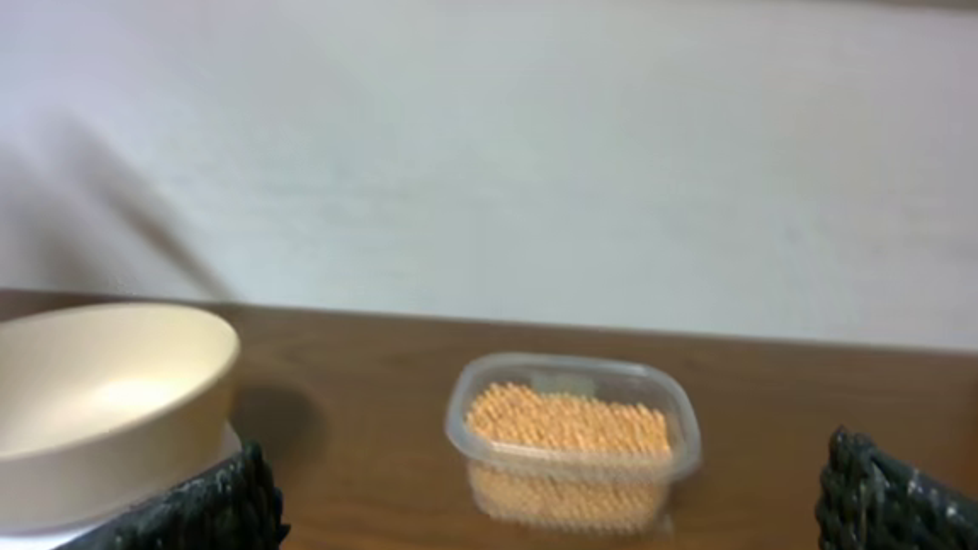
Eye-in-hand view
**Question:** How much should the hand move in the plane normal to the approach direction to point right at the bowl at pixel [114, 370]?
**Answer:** left 29.2 cm / down 12.8 cm

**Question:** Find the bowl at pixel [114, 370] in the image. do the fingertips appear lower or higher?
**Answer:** lower

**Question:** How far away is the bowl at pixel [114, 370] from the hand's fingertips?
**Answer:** around 40.3 cm

